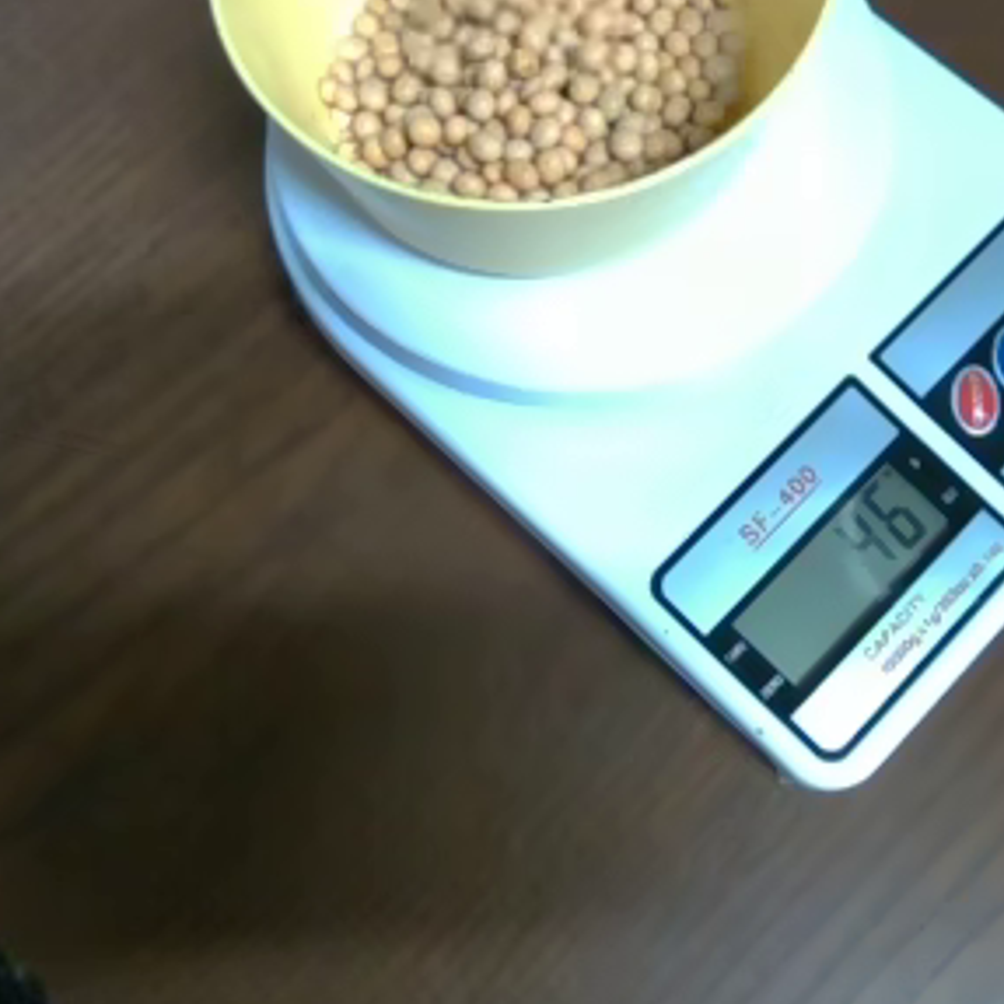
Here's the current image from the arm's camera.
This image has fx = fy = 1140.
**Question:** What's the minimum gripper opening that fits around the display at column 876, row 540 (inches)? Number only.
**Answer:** 0.8

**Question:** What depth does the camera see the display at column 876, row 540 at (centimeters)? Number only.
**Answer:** 24.7

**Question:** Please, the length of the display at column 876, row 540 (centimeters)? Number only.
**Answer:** 5.2

